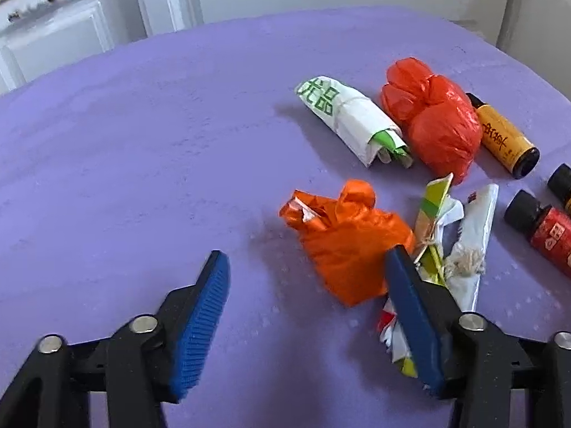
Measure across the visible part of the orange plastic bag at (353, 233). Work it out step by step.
Actual size ≈ 3.5 cm
Opposite edges: (312, 260), (386, 212)
Size in pixels = √((386 − 312)² + (260 − 212)²) = 88 px
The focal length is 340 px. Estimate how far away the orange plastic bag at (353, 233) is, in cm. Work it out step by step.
Depth = focal length × actual size ÷ size in pixels = 340 × 3.5 ÷ 88 = 13.5 cm
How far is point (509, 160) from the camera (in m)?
0.179
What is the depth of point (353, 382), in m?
0.114
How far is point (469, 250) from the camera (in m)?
0.138
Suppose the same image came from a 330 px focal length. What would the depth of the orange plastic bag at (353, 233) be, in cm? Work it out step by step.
Depth = focal length × actual size ÷ size in pixels = 330 × 3.5 ÷ 88 = 13.1 cm
